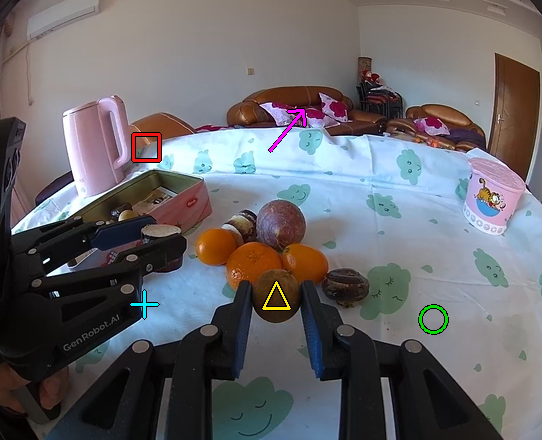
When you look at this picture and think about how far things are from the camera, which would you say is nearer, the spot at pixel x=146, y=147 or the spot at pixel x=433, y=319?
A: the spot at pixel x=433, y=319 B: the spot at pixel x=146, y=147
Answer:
A
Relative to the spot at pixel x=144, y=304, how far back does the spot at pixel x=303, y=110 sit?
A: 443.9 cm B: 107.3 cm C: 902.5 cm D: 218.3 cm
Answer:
D
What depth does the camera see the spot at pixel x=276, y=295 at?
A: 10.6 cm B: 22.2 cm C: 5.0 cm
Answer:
A
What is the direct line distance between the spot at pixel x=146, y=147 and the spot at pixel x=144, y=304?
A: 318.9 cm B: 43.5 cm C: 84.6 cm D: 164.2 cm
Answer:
B
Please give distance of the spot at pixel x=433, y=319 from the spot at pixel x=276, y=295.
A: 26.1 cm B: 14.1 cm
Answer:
B
